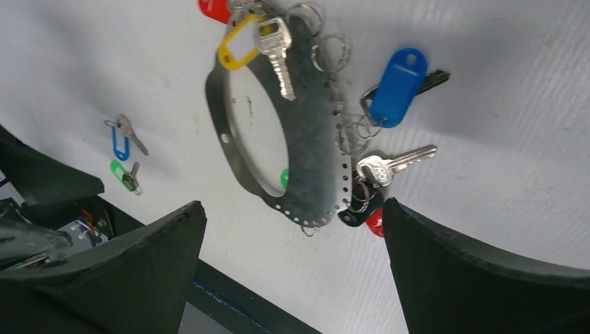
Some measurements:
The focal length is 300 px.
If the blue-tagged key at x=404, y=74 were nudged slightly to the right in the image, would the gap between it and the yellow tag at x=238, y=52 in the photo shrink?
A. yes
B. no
B
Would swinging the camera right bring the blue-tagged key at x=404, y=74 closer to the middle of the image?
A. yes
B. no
A
